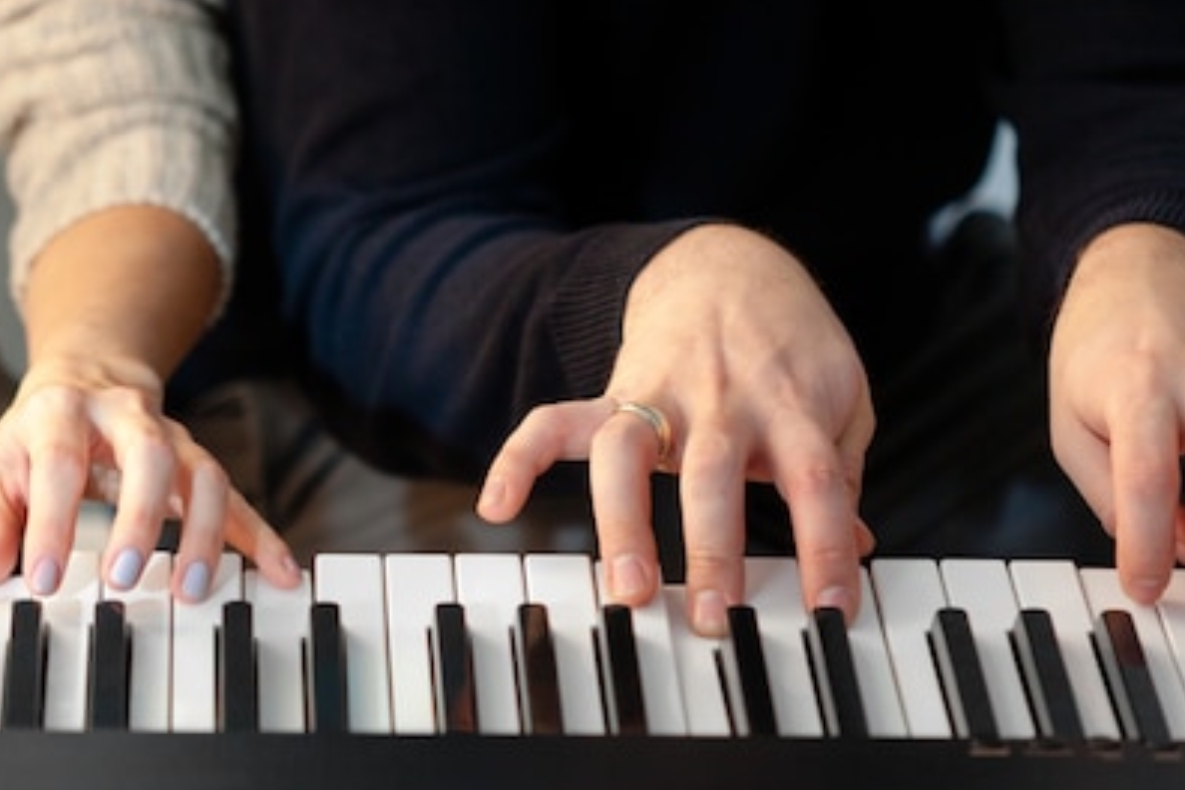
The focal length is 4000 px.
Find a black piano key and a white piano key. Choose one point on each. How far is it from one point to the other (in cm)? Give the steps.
Black piano key: at (1129, 680), depth ≈ 133.9 cm
White piano key: at (1072, 638), depth ≈ 135.9 cm
Offset across the image ≈ 2.0 cm
Depth offset = 135.9 - 133.9 = 2.0 cm
Total distance = √(offset across the image² + depth offset²) = √(2.0² + 2.0²) = 2.8 cm
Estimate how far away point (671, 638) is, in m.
1.344
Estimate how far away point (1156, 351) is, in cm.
148.3
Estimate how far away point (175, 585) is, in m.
1.344
